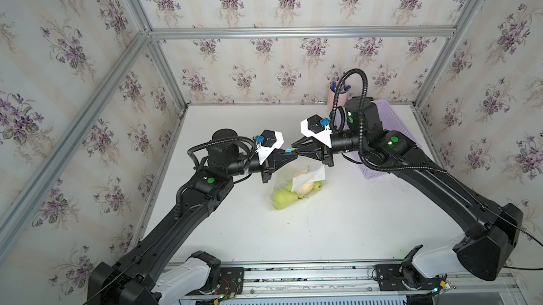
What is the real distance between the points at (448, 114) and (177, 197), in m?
1.087
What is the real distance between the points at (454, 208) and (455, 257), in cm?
12.9
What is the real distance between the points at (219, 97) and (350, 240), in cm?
87.6
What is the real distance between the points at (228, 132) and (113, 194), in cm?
52.3
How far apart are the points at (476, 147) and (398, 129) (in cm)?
28.3
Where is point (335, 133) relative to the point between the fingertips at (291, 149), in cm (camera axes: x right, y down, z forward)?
10.2, -4.3, -6.4
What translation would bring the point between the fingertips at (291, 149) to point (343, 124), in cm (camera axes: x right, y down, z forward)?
12.5, -6.5, -4.2
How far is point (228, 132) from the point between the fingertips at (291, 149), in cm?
16.8
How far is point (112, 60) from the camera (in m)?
0.803
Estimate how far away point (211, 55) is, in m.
1.063
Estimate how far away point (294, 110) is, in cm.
124.3
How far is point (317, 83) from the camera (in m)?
1.185
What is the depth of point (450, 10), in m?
0.931
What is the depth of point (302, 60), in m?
1.102
